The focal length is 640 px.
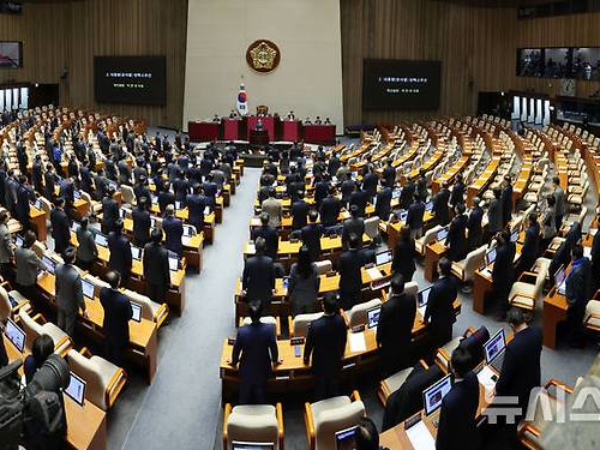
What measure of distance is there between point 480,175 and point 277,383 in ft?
41.3

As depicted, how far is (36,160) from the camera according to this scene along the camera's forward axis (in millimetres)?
16039

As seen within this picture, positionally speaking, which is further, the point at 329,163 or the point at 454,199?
the point at 329,163

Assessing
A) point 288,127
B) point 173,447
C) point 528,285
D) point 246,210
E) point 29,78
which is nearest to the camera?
point 173,447

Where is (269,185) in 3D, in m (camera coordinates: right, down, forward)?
(-0.71, -0.91, 14.83)

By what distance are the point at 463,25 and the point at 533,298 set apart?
28.0 meters

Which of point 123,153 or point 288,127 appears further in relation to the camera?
point 288,127

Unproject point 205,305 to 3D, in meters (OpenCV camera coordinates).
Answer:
(-1.45, 1.24, 9.88)

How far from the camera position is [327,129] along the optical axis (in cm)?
2914

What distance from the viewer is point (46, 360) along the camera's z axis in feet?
15.9

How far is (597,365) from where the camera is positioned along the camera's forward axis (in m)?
1.35

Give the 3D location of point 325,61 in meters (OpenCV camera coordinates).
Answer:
(1.24, -7.90, 31.22)

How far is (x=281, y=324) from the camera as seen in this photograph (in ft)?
29.7

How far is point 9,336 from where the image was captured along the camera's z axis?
6.93 meters

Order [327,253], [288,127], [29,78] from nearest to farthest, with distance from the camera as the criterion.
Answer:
[327,253], [288,127], [29,78]

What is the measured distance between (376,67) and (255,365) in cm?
2825

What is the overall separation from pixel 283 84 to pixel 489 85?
11.3 metres

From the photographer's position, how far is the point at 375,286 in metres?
9.38

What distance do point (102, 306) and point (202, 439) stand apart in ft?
6.82

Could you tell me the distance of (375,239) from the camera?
41.3ft

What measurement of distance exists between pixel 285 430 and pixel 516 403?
223 centimetres

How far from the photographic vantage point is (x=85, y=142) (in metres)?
22.8

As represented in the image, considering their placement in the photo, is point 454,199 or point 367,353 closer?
point 367,353
